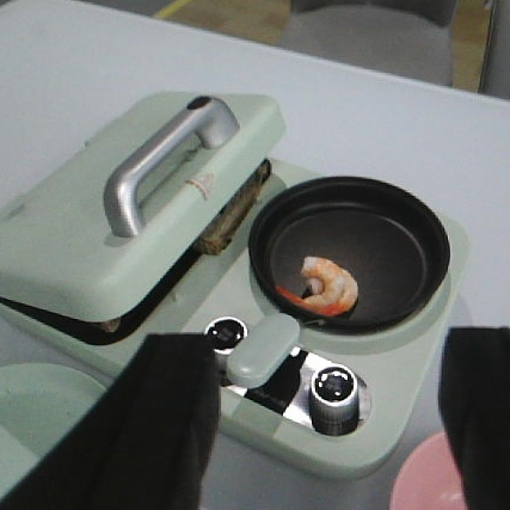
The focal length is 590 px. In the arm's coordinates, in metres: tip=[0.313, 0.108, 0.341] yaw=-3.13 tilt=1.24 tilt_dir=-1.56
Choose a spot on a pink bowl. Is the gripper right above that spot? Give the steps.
Pink bowl: pixel (429, 483)
Where the gripper would land: below the image
Offset right in the image ≈ 0.062 m
Offset up in the image ≈ 0.103 m
Image right, in the arm's axes = (cos(yaw), sin(yaw)) = (cos(-3.13), sin(-3.13)) = (-1.000, -0.012)
Image up, in the arm's axes = (-sin(yaw), cos(yaw)) = (0.012, -1.000)
Move = offset right · image right + offset up · image up = 0.062 · (-1.000, -0.012) + 0.103 · (0.012, -1.000) = (-0.061, -0.104) m
Goal = tip + move = (0.313, 0.108) + (-0.061, -0.104) = (0.252, 0.004) m
Length of the move = √((-0.061)² + (-0.104)²) = 0.121 m
Lined up (within 0.02 m)? 0.121 ≥ 0.02, so no
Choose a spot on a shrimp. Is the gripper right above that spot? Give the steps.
Shrimp: pixel (333, 287)
Where the gripper would land: below the image
Offset right in the image ≈ 0.008 m
Offset up in the image ≈ 0.244 m
Image right, in the arm's axes = (cos(yaw), sin(yaw)) = (cos(-3.13), sin(-3.13)) = (-1.000, -0.012)
Image up, in the arm's axes = (-sin(yaw), cos(yaw)) = (0.012, -1.000)
Move = offset right · image right + offset up · image up = 0.008 · (-1.000, -0.012) + 0.244 · (0.012, -1.000) = (-0.005, -0.244) m
Goal = tip + move = (0.313, 0.108) + (-0.005, -0.244) = (0.308, -0.136) m
Length of the move = √((-0.005)² + (-0.244)²) = 0.244 m
Lined up (within 0.02 m)? 0.244 ≥ 0.02, so no
